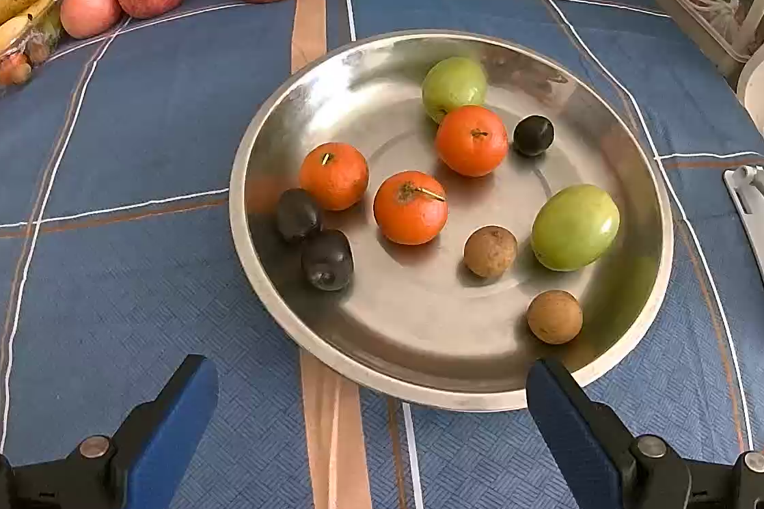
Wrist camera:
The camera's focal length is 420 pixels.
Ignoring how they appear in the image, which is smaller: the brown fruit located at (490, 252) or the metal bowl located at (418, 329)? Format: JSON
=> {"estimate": "brown fruit"}
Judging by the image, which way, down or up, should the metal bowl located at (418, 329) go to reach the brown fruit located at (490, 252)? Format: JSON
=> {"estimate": "up"}
